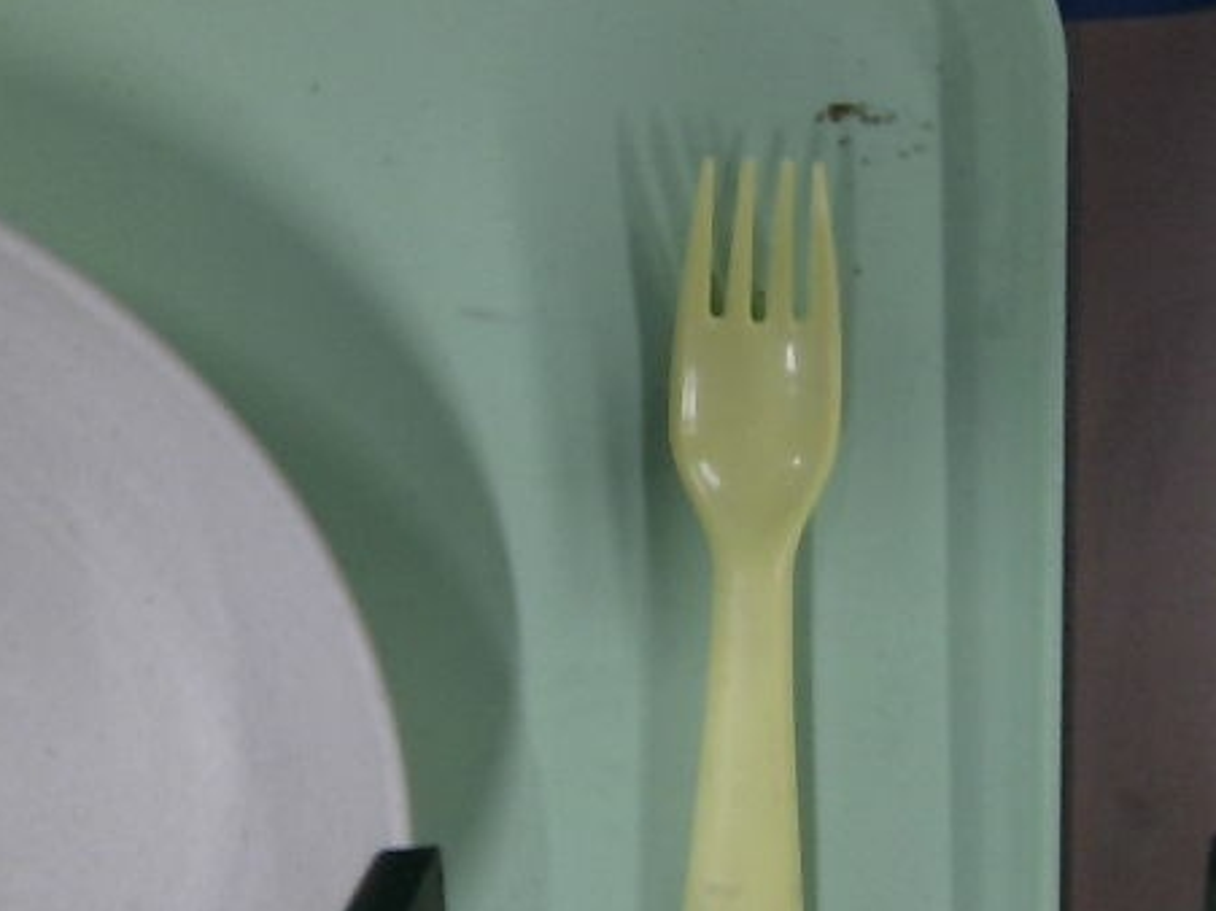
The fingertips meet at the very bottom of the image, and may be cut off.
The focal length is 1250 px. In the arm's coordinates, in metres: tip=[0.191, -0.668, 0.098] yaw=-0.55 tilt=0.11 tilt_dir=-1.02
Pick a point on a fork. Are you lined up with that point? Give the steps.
Fork: pixel (753, 367)
Where the gripper would land: (770, 724)
Error right in the image ≈ -0.002 m
Error up in the image ≈ 0.060 m
Image right, in the arm's axes = (cos(yaw), sin(yaw)) = (cos(-0.55), sin(-0.55)) = (0.853, -0.523)
Image up, in the arm's axes = (-sin(yaw), cos(yaw)) = (0.523, 0.853)
Move = error right × image right + error up × image up = -0.002 × (0.853, -0.523) + 0.060 × (0.523, 0.853) = (0.030, 0.052) m
Goal = tip + move = (0.191, -0.668) + (0.030, 0.052) = (0.221, -0.616) m
Distance to move = √(0.030² + 0.052²) = 0.060 m
Lined up (within 0.02 m)? 0.060 ≥ 0.02, so no
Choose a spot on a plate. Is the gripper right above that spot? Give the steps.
Plate: pixel (130, 772)
Where the gripper would land: (770, 724)
Error right in the image ≈ -0.111 m
Error up in the image ≈ -0.009 m
Image right, in the arm's axes = (cos(yaw), sin(yaw)) = (cos(-0.55), sin(-0.55)) = (0.853, -0.523)
Image up, in the arm's axes = (-sin(yaw), cos(yaw)) = (0.523, 0.853)
Move = error right × image right + error up × image up = -0.111 × (0.853, -0.523) + (-0.009) × (0.523, 0.853) = (-0.099, 0.050) m
Goal = tip + move = (0.191, -0.668) + (-0.099, 0.050) = (0.092, -0.618) m
Distance to move = √((-0.099)² + 0.050²) = 0.111 m
Lined up (within 0.02 m)? 0.111 ≥ 0.02, so no
